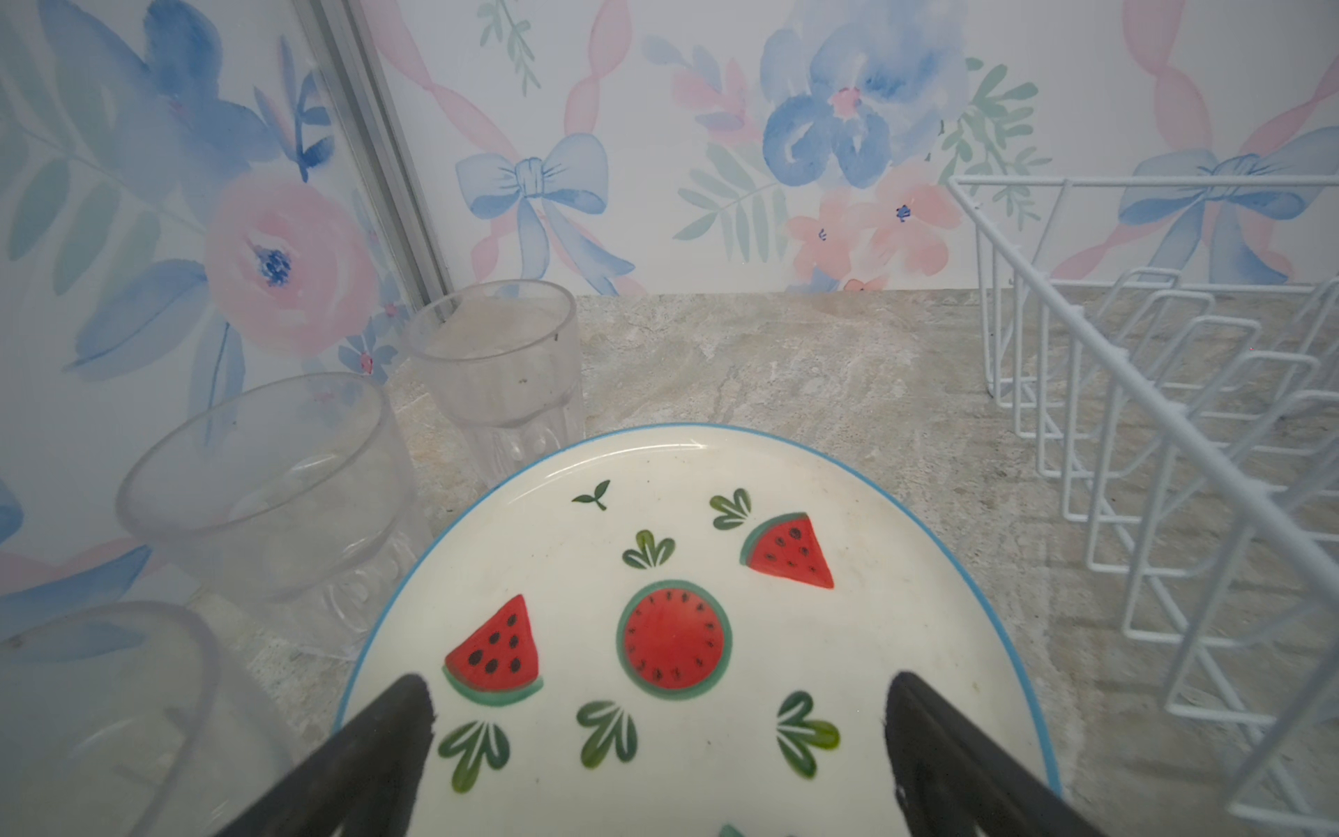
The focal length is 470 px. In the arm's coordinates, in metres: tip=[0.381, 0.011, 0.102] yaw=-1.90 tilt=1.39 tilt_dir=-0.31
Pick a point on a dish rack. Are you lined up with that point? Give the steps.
Dish rack: at (1178, 428)
Where the gripper would land if it went straight down: (671, 809)
Error right in the picture ≈ 0.132 m
Error up in the picture ≈ 0.047 m
Picture right, in the arm's axes = (cos(yaw), sin(yaw)) = (cos(-1.90), sin(-1.90)) = (-0.323, -0.946)
Picture up, in the arm's axes = (-sin(yaw), cos(yaw)) = (0.946, -0.323)
Move = error right * picture right + error up * picture up = 0.132 * (-0.323, -0.946) + 0.047 * (0.946, -0.323) = (0.002, -0.140) m
Goal = tip + move = (0.381, 0.011) + (0.002, -0.140) = (0.383, -0.129) m
Distance to move = sqrt(0.002^2 + (-0.140)^2) = 0.140 m
Lined up (within 0.02 m)? 0.140 >= 0.02, so no
